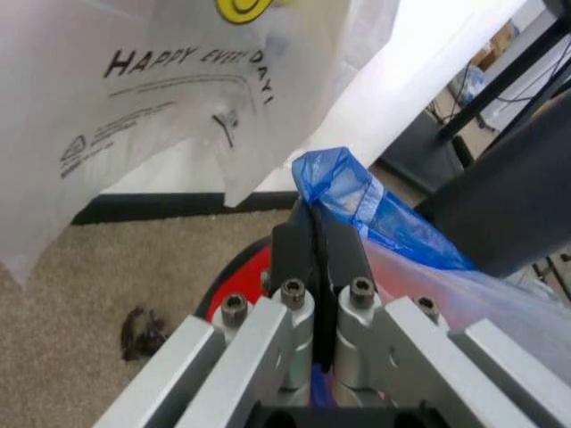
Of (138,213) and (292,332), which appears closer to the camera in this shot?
(292,332)

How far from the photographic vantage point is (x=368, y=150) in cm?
65.1

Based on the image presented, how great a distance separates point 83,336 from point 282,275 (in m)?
0.389

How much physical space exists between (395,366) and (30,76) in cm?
16.0

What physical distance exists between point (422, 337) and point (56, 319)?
442 mm

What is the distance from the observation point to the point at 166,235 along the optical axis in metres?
0.488

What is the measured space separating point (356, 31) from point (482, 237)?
568 millimetres

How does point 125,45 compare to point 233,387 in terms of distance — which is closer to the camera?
point 233,387

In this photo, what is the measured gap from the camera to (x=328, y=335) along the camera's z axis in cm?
9.9

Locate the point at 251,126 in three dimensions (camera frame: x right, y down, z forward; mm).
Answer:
(-42, -86, 365)

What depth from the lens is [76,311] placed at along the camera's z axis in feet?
1.236

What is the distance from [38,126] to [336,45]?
0.909ft

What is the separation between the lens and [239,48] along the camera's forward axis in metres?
0.252

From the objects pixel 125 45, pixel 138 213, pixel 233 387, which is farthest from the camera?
pixel 138 213

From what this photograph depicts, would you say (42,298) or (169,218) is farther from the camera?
(169,218)

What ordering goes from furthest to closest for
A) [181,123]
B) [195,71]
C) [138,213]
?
[138,213] > [181,123] > [195,71]

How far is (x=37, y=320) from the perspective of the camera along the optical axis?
352mm

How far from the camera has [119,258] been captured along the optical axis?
43.2 centimetres

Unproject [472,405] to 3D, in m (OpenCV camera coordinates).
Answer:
(0.036, 0.027, 0.055)

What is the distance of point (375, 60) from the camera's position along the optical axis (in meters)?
0.436

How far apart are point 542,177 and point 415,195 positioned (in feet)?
1.716

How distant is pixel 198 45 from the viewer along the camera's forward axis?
0.199 m

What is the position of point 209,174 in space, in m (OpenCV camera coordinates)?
(-0.123, -0.052, 0.474)
